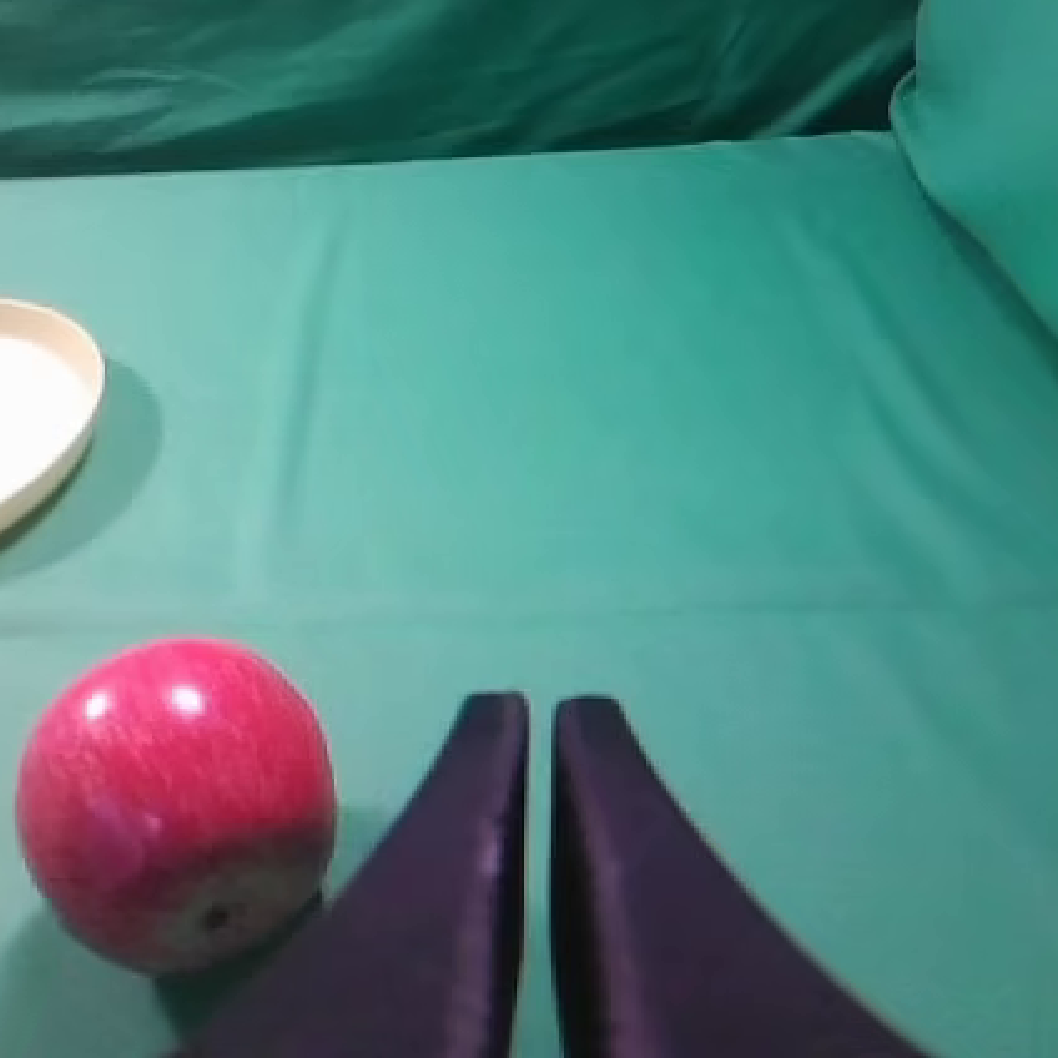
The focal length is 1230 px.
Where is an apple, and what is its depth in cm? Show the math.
Location: (173, 794)
Opposite edges: (107, 663), (248, 944)
Apparent size = √((248 - 107)² + (944 - 663)²) = 314 px
True size ≈ 7.9 cm
Distance from the camera = focal length × true size / apparent size = 1230 × 7.9 / 314 = 30.9 cm
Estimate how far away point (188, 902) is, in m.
0.29
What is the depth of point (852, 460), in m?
0.47
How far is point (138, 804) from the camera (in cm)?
28.8
